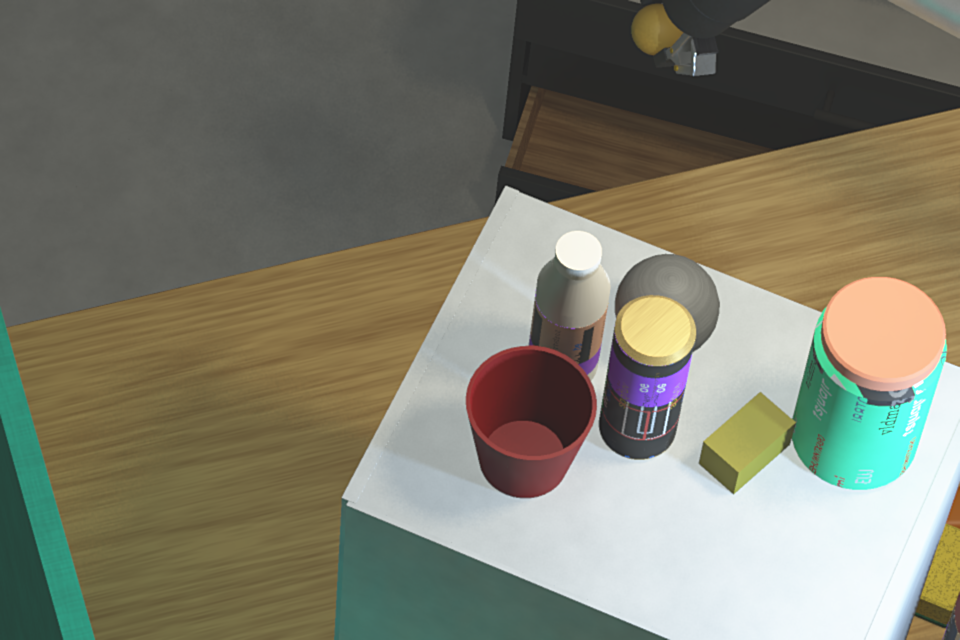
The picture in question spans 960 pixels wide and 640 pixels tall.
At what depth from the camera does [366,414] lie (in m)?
3.081

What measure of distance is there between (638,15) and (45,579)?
0.832 metres

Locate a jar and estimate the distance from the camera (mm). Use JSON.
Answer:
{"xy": [869, 383], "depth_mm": 2482}

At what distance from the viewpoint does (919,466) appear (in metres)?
2.613

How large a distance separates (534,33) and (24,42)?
70.3cm

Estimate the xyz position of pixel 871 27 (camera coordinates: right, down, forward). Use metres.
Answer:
(0.400, -0.299, 3.952)

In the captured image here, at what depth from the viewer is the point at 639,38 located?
10.381 feet

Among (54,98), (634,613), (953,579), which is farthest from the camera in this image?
(54,98)

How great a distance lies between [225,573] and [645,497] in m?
0.521

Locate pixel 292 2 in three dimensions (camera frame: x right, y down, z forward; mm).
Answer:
(-212, -359, 4373)

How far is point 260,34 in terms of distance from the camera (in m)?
4.348

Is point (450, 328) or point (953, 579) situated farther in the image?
point (953, 579)

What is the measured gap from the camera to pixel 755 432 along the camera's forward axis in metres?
2.584

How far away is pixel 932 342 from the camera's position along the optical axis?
2493mm

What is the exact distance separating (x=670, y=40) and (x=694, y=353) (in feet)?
1.870

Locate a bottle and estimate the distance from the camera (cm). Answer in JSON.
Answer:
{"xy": [572, 301], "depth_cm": 253.4}

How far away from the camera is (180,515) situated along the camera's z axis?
302.5cm

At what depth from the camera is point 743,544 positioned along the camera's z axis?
2.574 m

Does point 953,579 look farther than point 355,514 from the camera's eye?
Yes
